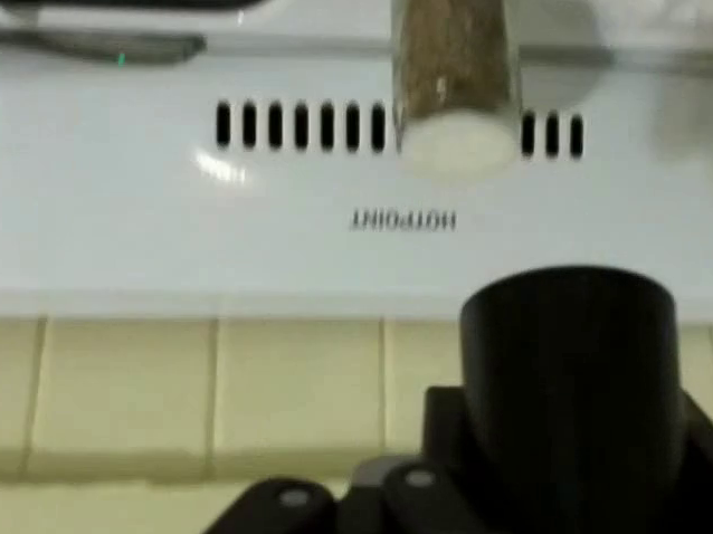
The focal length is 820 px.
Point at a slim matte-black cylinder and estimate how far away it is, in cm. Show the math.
Pixel: (567, 327)
Opposite edges: (479, 449), (683, 434)
Span in pixels = √((683 − 479)² + (449 − 434)²) = 205 px
Real span ≈ 3.6 cm
Depth = focal length × real span / span in pixels = 820 × 3.6 / 205 = 14.4 cm
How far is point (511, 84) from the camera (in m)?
0.275
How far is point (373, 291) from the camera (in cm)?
34.2
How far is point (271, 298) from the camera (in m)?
0.345
